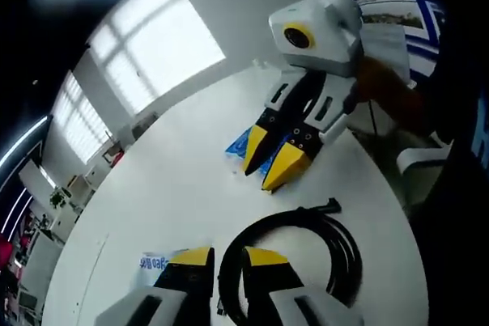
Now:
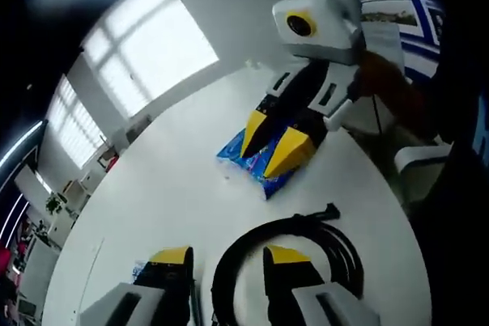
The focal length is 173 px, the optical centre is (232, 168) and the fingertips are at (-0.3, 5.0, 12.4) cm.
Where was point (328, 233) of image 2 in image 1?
[329, 225]
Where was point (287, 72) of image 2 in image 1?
[285, 83]
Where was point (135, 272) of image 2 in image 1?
[143, 262]
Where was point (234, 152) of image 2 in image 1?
[242, 148]
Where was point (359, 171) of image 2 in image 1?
[361, 170]
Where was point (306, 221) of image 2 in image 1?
[309, 213]
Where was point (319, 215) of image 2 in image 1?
[321, 209]
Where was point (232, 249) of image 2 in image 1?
[239, 240]
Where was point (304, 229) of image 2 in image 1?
[306, 221]
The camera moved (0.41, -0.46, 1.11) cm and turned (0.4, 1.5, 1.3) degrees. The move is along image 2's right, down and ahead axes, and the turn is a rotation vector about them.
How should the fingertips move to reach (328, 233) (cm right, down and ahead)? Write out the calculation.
In image 1: (329, 225)
Lens distortion: too large to triangulate
Estimated depth ≈ 12.9 cm
Right of the camera ≈ 8.5 cm
Down from the camera ≈ 5.8 cm
Offset = (right, down, depth) − fingertips = (8.5, 5.8, 12.9) − (-0.3, 5.0, 12.4) = (8.8, 0.8, 0.5) cm
Between the fingers? no
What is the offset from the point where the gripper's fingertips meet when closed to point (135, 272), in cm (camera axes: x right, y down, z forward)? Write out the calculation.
In image 1: (143, 262)
Lens distortion: too large to triangulate
Estimated depth ≈ 17.9 cm
Right of the camera ≈ -13.5 cm
Down from the camera ≈ 14.4 cm
Offset = (right, down, depth) − fingertips = (-13.5, 14.4, 17.9) − (-0.3, 5.0, 12.4) = (-13.2, 9.4, 5.5) cm
Between the fingers? no
